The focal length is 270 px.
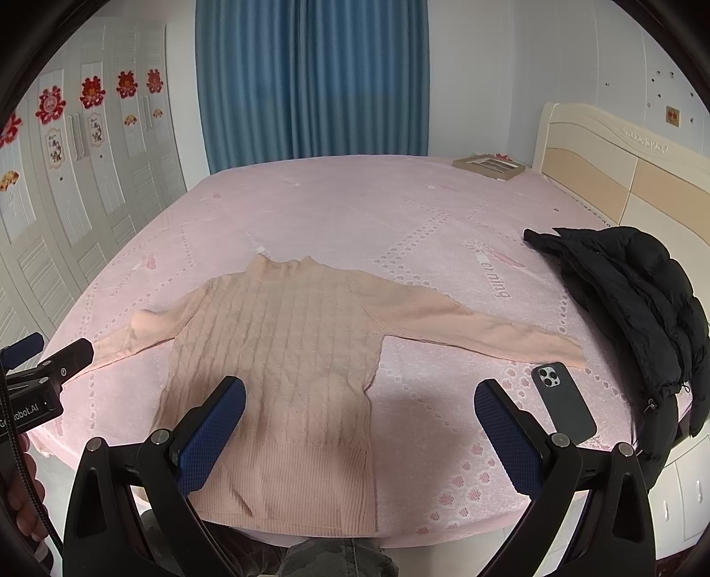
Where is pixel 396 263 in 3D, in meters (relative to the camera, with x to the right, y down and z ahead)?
(0.074, -0.081, 0.562)

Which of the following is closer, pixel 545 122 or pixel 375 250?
pixel 375 250

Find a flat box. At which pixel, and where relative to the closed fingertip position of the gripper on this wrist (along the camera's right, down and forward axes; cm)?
(488, 167), offset (67.1, -74.7, 106.8)

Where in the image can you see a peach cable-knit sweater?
(284,346)

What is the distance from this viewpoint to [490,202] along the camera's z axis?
86.3cm

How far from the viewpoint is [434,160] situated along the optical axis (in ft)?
4.361

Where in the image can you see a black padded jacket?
[630, 302]

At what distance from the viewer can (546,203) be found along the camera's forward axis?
36.07 inches

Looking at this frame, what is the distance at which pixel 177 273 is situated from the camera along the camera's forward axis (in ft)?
1.847

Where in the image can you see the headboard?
[621, 178]

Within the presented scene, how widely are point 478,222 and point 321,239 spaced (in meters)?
0.455

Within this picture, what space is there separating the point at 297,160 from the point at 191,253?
3.186 feet

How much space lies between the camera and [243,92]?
1451 millimetres

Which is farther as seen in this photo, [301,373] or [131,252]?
[131,252]

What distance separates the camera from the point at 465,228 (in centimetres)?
69.4

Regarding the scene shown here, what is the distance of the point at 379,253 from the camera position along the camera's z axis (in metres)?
0.593

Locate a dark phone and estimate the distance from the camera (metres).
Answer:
[564,402], 0.291 metres

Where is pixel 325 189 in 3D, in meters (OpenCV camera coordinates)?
(-0.127, -0.410, 0.931)

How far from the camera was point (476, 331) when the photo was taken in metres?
0.404

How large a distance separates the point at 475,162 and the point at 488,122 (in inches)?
33.06

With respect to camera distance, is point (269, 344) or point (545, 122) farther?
point (545, 122)

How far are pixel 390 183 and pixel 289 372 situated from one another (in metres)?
0.853
